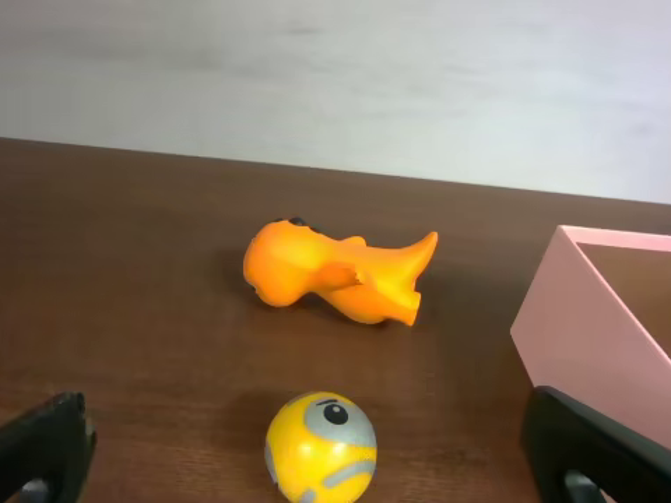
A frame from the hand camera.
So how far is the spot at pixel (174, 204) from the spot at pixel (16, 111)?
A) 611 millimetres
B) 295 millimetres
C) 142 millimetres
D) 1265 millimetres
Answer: B
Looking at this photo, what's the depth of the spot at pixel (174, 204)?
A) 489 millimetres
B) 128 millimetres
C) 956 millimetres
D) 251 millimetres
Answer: A
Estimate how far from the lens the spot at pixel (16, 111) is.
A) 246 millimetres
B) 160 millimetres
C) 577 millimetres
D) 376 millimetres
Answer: C
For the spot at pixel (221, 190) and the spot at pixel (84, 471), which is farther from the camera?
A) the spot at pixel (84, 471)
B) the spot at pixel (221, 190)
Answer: B
